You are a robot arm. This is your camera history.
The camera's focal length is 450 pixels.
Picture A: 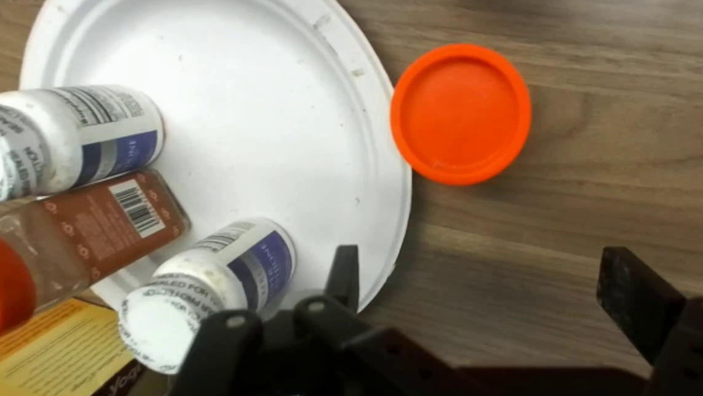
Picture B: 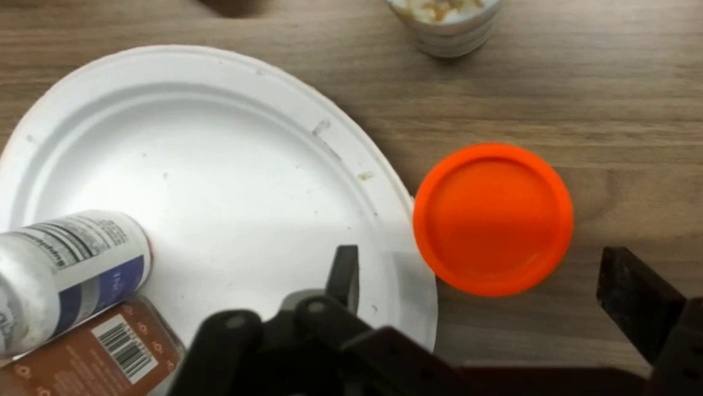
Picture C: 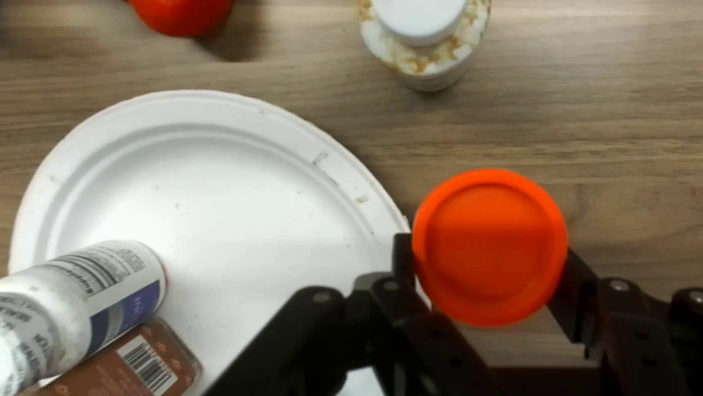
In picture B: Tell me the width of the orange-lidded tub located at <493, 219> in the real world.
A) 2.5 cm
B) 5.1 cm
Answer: B
